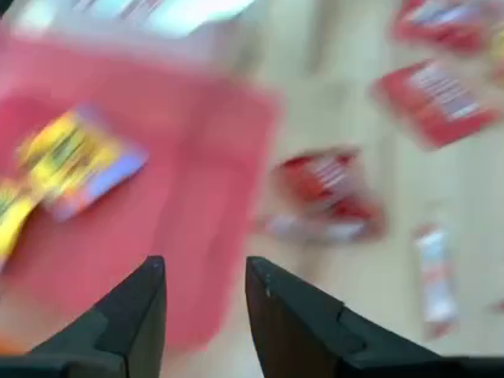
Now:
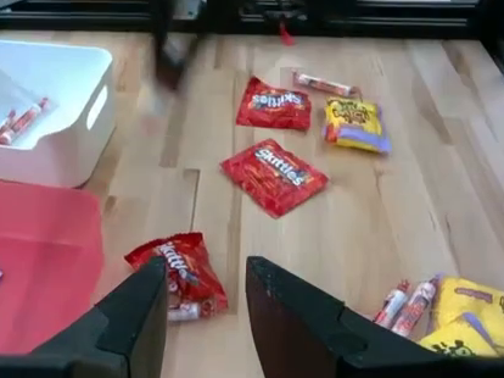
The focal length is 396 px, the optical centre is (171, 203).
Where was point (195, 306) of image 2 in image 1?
[356, 227]
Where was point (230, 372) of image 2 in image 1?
[388, 296]
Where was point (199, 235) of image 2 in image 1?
[357, 152]
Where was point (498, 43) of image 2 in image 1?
out of view
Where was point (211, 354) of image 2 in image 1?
[368, 276]
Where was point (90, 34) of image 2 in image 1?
out of view
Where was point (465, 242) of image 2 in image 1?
out of view
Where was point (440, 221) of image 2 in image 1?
out of view
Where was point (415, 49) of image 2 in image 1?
out of view
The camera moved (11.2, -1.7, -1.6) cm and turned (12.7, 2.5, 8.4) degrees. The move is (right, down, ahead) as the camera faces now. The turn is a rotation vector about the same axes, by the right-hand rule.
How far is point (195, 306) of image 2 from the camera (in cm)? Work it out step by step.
Same point in image 1: (356, 227)
Lens distortion: small
Without the rotation = (356, 227) rotated by (-12.7, -2.5, -8.4) degrees = (349, 289)
Parallax in x = 349 − 195 = 154 px
Pixels from centre = 349 − 171 = 178 px
Depth = (focal length × move right − pixels from centre × move ahead) / parallax = (396 × 11.2 − 178 × (-1.6)) / 154 = (4435.2 − (-284.8)) / 154 = 4720 / 154 = 30.6 cm
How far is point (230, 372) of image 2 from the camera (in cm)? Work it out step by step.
Same point in image 1: (388, 296)
Lens distortion: small
Without the rotation = (388, 296) rotated by (-12.7, -2.5, -8.4) degrees = (399, 357)
Parallax in x = 399 − 230 = 169 px
Pixels from centre = 399 − 171 = 228 px
Depth = (focal length × move right − pixels from centre × move ahead) / parallax = (396 × 11.2 − 228 × (-1.6)) / 169 = (4435.2 − (-364.8)) / 169 = 4800 / 169 = 28.4 cm
